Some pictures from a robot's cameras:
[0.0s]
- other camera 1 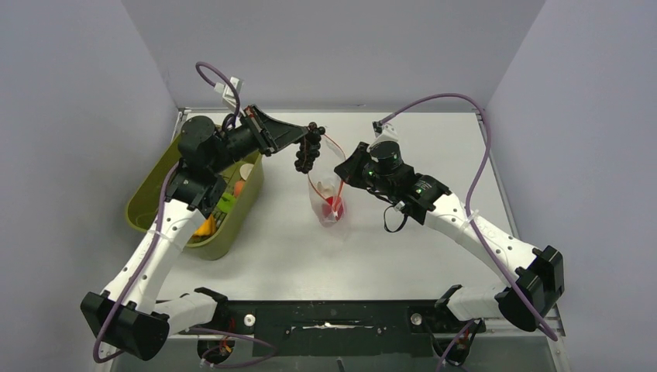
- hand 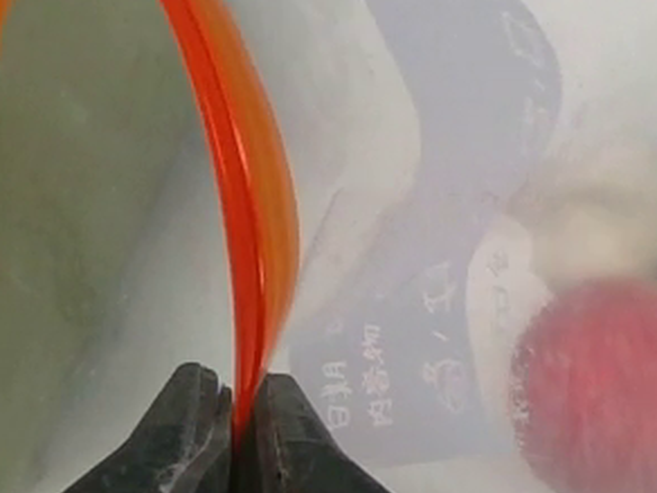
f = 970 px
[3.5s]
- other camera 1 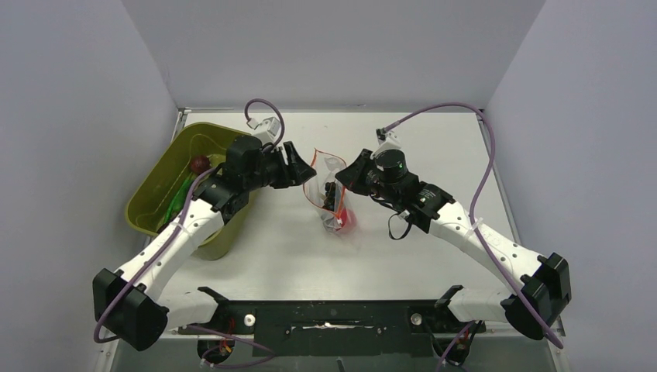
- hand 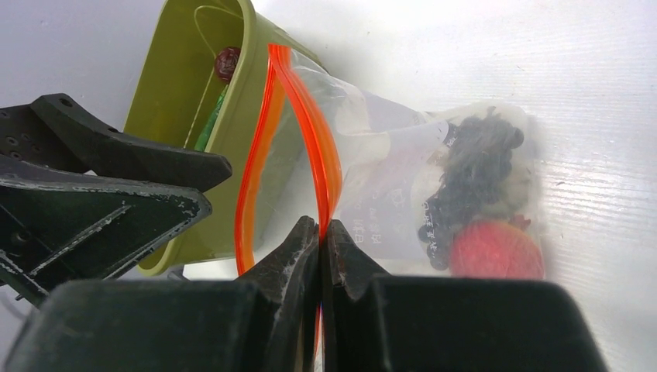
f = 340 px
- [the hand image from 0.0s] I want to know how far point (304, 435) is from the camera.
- 11.5 cm.
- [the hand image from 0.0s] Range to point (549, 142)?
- 36.7 cm.
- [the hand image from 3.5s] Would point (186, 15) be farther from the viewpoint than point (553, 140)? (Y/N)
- Y.
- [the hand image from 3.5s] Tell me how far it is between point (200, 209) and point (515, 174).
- 28.6 cm.
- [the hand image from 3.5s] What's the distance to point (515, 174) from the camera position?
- 31.5 cm.
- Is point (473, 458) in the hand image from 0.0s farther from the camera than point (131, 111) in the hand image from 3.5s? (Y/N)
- N.
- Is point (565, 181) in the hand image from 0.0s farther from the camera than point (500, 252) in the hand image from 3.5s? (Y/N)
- Y.
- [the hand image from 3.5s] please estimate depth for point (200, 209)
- 16.1 cm.
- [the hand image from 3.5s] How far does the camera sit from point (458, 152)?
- 34.0 cm.
